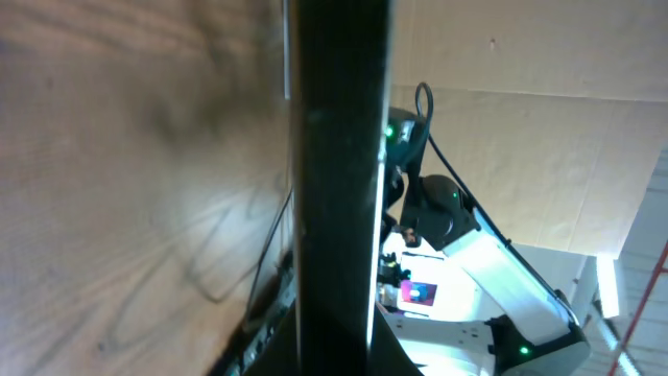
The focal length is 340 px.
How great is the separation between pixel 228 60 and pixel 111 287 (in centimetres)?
26.1

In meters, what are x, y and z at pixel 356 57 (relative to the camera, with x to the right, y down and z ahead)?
(0.003, -0.017, 0.045)

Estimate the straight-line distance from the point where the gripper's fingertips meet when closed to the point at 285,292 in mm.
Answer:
566

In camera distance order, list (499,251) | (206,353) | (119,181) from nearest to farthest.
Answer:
(119,181)
(499,251)
(206,353)

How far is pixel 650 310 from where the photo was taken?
2964 mm

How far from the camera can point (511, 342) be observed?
0.431 meters

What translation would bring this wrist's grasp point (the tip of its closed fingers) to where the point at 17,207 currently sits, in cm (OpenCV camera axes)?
(-18.7, -2.3, 10.3)

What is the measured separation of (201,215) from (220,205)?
38 mm

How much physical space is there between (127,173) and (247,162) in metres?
0.199

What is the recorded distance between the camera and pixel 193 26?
0.323 m

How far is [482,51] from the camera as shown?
2.708ft

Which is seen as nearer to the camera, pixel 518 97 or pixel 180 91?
pixel 180 91

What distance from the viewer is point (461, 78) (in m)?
0.858

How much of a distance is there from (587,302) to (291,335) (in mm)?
4116

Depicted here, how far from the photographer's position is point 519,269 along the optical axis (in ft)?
1.263

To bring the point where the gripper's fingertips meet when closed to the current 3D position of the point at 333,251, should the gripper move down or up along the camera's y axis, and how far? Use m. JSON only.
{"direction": "up", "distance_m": 0.023}

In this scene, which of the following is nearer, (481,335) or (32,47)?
(32,47)

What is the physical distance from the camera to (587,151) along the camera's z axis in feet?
2.712

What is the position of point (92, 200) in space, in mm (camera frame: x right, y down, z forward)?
(-177, 8, 244)

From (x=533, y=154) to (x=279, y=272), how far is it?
2.296ft

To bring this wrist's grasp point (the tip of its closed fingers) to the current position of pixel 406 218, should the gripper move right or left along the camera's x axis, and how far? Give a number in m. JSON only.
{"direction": "right", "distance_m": 0.078}

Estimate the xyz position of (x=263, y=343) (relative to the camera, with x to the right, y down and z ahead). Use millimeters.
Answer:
(-14, 29, 64)

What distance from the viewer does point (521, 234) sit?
3.088 feet

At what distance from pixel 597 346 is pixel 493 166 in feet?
11.264

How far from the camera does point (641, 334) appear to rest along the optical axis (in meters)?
3.048

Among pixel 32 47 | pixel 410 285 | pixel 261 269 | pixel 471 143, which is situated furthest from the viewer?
pixel 410 285

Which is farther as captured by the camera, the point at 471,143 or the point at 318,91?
the point at 471,143
